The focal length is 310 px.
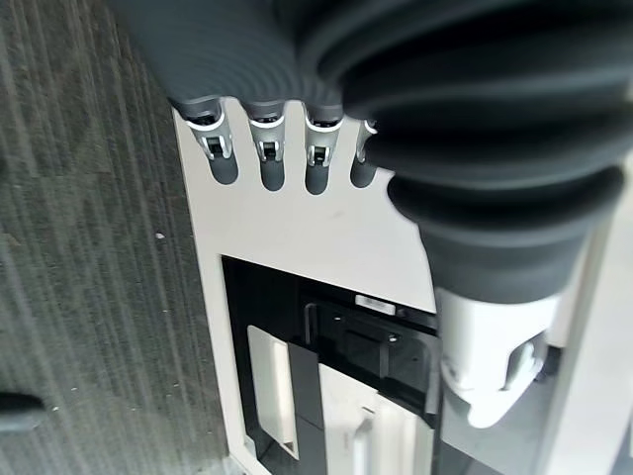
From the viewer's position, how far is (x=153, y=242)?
67.2cm

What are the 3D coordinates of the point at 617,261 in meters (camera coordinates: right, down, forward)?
(0.204, 0.006, 0.210)

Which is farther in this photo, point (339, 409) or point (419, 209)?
point (339, 409)

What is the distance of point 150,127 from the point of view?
63.4 centimetres

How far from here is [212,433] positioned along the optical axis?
871mm

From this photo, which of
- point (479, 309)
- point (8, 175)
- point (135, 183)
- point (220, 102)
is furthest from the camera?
point (135, 183)

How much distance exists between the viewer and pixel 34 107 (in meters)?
0.502

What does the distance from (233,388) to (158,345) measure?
0.217 m

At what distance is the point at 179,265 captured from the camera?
721 millimetres

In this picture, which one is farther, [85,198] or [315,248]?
[85,198]

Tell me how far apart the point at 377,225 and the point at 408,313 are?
117 millimetres

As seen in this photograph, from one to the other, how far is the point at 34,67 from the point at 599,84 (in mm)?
739

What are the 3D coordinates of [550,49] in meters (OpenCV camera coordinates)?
(0.027, -0.024, 0.036)

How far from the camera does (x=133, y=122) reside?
0.610 meters

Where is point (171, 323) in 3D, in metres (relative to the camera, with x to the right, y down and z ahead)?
(-0.360, 0.165, 0.730)

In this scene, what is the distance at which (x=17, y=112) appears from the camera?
48.7cm

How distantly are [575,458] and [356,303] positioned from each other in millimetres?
267

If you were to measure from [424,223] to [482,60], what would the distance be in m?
0.028

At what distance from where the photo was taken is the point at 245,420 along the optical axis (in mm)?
787

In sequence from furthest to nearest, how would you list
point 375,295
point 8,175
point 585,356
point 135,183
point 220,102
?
point 135,183
point 8,175
point 375,295
point 585,356
point 220,102

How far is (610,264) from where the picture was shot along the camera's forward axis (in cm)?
21.3

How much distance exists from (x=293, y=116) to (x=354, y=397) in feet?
1.430

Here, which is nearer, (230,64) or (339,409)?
(230,64)
